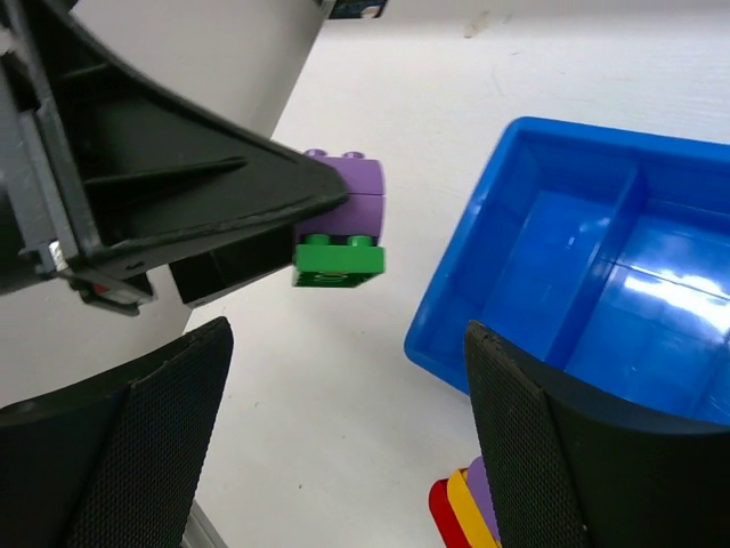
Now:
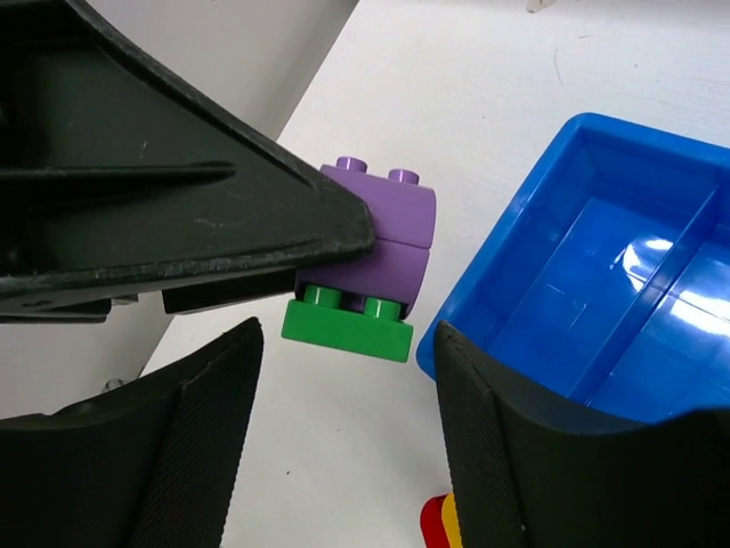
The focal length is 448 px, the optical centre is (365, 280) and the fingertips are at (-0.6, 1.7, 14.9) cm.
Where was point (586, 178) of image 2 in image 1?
[533, 174]
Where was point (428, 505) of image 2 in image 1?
[434, 488]
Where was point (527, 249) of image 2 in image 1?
[490, 241]
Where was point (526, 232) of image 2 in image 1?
[486, 226]
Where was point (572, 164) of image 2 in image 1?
[517, 163]
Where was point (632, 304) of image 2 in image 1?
[584, 277]
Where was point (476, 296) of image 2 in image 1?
[450, 288]
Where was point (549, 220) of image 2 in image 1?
[506, 214]
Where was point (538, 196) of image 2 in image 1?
[492, 194]
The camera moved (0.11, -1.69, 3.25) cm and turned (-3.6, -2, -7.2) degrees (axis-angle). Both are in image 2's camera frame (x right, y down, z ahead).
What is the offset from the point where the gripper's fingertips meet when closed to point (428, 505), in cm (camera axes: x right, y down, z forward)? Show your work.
Same point in image 1: (434, 488)
Lens distortion: small
Without the rotation = (434, 488) rotated by (3.6, 2, 7.2) degrees = (424, 463)
Parallax in y = 463 - 505 = -42 px
Pixels from centre = 463 - 280 = 183 px
Depth = (focal length * move down - pixels from centre * move ahead) / parallax = (448 * (-1.69) - 183 * 3.25) / (-42) = (-757.12 - 594.75) / (-42) = -1351.87 / (-42) = 32.2 cm
Right of the camera = (x - centre x) * depth / focal length = (428 - 365) * 32.2 / 448 = 4.5 cm
Down from the camera = (y - centre y) * depth / focal length = (505 - 280) * 32.2 / 448 = 16.2 cm
From the fingertips = (right, down, depth) - fingertips = (4.5, 16.2, 32.2) - (-0.6, 1.7, 14.9) = (5.1, 14.5, 17.3) cm
Between the fingers? no
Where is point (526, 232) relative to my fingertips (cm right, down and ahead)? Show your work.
Same point in image 1: (486, 226)
Lens distortion: small
Without the rotation = (486, 226) rotated by (3.6, 2, 7.2) degrees = (512, 214)
Parallax in y = 214 - 232 = -18 px
Pixels from centre = 214 - 280 = -66 px
Depth = (focal length * move down - pixels from centre * move ahead) / parallax = (448 * (-1.69) - (-66) * 3.25) / (-18) = (-757.12 - (-214.5)) / (-18) = -542.62 / (-18) = 30.1 cm
Right of the camera = (x - centre x) * depth / focal length = (526 - 365) * 30.1 / 448 = 10.8 cm
Down from the camera = (y - centre y) * depth / focal length = (232 - 280) * 30.1 / 448 = -3.2 cm
From the fingertips = (right, down, depth) - fingertips = (10.8, -3.2, 30.1) - (-0.6, 1.7, 14.9) = (11.4, -4.9, 15.2) cm
Between the fingers? no
